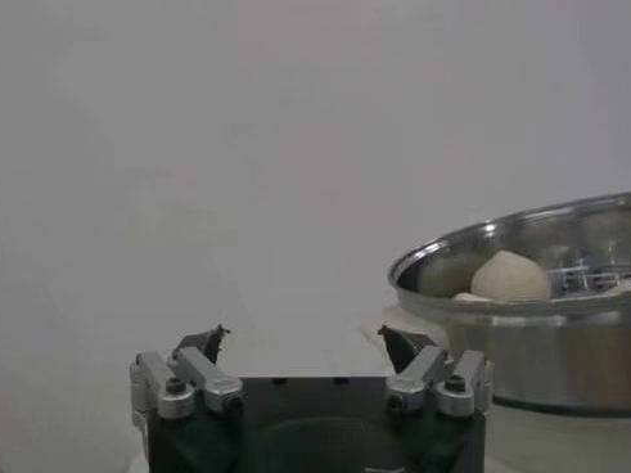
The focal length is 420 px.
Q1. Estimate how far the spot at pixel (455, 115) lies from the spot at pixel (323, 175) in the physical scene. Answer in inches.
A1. 8.8 inches.

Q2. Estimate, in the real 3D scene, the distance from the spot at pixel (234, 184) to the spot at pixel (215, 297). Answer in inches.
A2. 6.9 inches.

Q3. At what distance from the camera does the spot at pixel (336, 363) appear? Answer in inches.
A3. 27.3 inches.

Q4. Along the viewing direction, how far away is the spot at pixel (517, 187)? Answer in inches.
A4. 27.6 inches.

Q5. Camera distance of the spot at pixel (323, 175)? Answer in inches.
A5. 25.4 inches.

